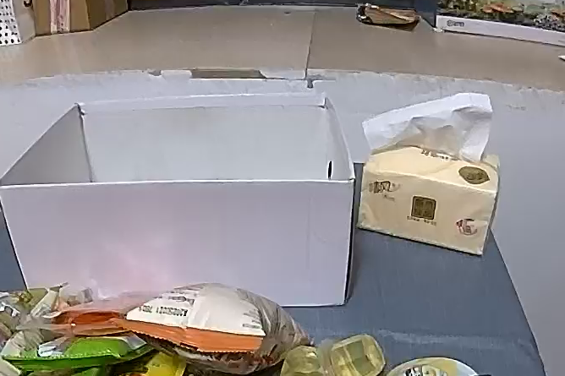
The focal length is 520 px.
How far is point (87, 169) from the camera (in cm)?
60.0
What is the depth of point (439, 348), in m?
0.382
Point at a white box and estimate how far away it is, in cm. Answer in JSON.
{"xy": [153, 194], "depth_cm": 38.6}
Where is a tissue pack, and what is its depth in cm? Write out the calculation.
Pixel: (420, 194)
Edges: (422, 242), (434, 150)
Span in pixels = √((434 - 422)² + (242 - 150)²) = 93 px
Physical span ≈ 9.1 cm
Depth = focal length · physical span / span in pixels = 520 · 9.1 / 93 = 50.9 cm
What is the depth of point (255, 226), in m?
0.394
